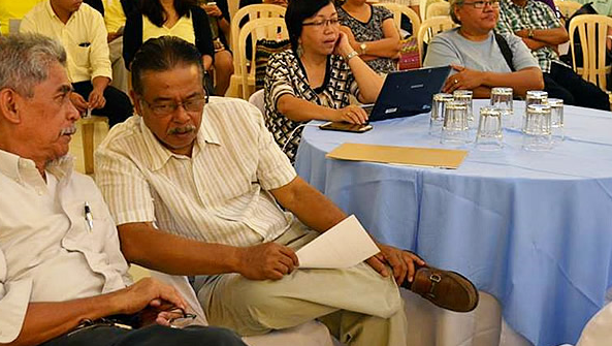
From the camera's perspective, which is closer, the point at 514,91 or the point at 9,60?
the point at 9,60

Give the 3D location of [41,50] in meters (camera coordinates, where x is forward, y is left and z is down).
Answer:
(1.68, 0.59, -0.27)

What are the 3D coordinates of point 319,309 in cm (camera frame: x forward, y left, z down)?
(187, -3, 33)

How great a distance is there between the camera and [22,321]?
4.73 ft

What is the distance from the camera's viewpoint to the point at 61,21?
14.8 feet

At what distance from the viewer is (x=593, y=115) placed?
2.93 metres

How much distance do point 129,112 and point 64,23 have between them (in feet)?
2.18

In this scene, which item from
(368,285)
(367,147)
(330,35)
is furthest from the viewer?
(330,35)

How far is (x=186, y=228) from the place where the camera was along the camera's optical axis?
202cm

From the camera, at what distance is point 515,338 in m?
2.13

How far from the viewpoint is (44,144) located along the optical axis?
1678mm

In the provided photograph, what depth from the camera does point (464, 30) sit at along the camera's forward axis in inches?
140

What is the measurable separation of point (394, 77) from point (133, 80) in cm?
97

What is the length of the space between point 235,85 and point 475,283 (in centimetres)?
352

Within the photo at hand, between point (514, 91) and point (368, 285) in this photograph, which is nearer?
point (368, 285)

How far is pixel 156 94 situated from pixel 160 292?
547 mm

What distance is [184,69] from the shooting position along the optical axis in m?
1.95

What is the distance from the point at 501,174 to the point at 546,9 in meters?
3.12

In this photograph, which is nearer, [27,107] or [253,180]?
[27,107]

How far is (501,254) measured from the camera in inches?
82.6

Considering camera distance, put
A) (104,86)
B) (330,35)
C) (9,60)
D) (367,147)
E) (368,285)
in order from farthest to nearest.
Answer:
1. (104,86)
2. (330,35)
3. (367,147)
4. (368,285)
5. (9,60)

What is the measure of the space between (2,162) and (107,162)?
39cm

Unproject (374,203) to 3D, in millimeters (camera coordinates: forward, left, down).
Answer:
(2216, -194, 88)
